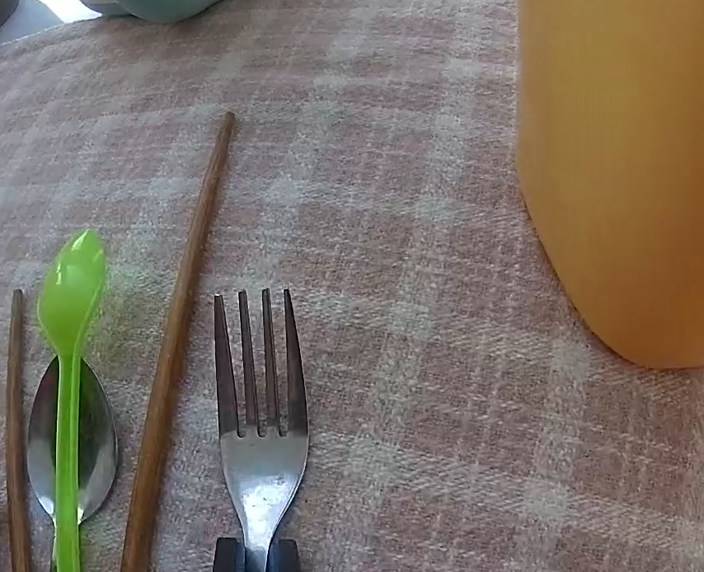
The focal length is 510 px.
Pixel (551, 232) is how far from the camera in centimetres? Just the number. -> 13.5
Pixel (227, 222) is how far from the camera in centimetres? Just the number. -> 16.5
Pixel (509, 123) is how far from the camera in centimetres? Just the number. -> 17.4
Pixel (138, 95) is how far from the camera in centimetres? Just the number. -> 20.9
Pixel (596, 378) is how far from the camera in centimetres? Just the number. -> 12.8
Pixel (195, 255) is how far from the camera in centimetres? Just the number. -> 15.5
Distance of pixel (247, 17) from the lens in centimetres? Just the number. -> 22.7
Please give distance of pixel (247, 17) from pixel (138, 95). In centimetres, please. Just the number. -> 6.8
